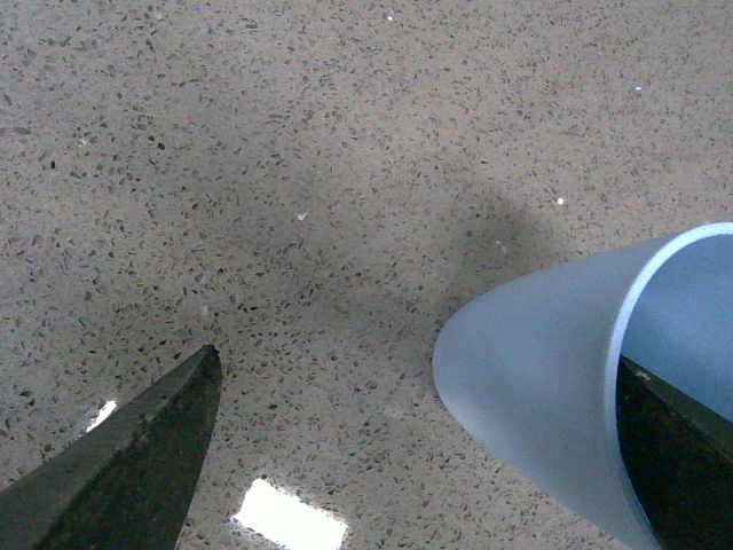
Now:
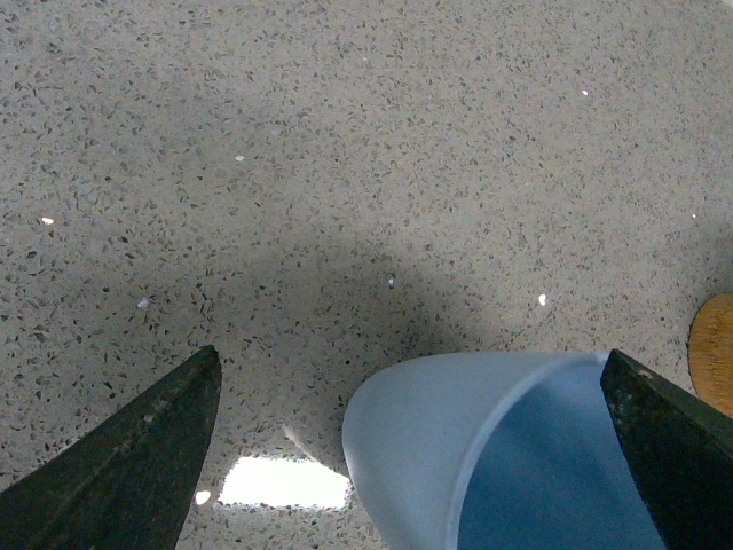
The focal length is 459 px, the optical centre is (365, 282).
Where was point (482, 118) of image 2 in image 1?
out of view
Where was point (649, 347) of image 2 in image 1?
out of view
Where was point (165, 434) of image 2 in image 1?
on the gripper
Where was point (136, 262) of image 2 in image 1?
hidden
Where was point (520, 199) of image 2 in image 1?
out of view
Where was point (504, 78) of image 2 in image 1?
out of view
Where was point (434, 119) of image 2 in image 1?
out of view
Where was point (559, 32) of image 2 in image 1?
out of view
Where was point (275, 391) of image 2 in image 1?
hidden
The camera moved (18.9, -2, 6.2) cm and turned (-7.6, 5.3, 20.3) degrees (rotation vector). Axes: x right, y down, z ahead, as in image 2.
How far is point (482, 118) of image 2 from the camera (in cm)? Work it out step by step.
Match in image 1: out of view, so can't triangulate
Estimated depth ~ 23.3 cm
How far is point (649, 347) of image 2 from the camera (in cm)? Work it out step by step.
Match in image 1: out of view, so can't triangulate
Estimated depth ~ 25.8 cm
